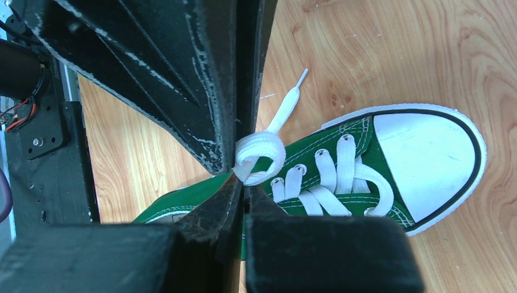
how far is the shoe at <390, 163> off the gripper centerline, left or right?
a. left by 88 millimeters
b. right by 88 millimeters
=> b
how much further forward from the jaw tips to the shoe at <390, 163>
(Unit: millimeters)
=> 12 millimeters
